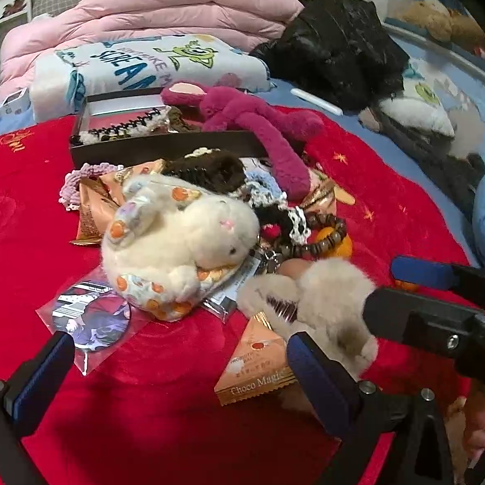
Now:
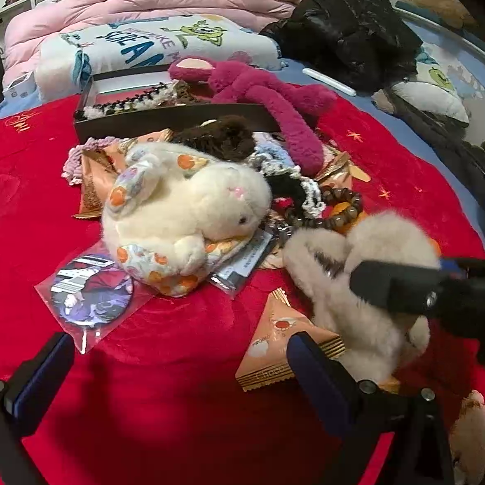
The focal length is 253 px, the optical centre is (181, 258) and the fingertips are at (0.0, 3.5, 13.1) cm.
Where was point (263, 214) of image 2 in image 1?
[252, 244]
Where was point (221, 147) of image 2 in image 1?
[212, 180]
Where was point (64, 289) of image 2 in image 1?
[65, 314]
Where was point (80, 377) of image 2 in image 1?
[83, 396]
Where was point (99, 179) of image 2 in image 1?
[96, 207]
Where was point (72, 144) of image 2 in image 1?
[68, 169]
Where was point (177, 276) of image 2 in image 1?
[172, 303]
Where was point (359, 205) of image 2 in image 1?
[342, 231]
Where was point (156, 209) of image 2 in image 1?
[153, 240]
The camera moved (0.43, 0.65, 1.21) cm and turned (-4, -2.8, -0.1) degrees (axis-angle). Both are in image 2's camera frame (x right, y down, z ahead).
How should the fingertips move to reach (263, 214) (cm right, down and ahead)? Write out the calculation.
In image 1: (252, 244)
Lens distortion: too large to triangulate
Estimated depth ≈ 14.9 cm
Right of the camera ≈ 5.1 cm
Down from the camera ≈ -2.7 cm
Offset = (right, down, depth) - fingertips = (5.1, -2.7, 14.9) - (0.0, 3.5, 13.1) = (5.1, -6.2, 1.8) cm
Between the fingers? no
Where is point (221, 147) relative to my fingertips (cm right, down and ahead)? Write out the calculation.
In image 1: (212, 180)
Lens distortion: too large to triangulate
Estimated depth ≈ 15.1 cm
Right of the camera ≈ 2.6 cm
Down from the camera ≈ -7.2 cm
Offset = (right, down, depth) - fingertips = (2.6, -7.2, 15.1) - (0.0, 3.5, 13.1) = (2.6, -10.7, 2.0) cm
Between the fingers? no
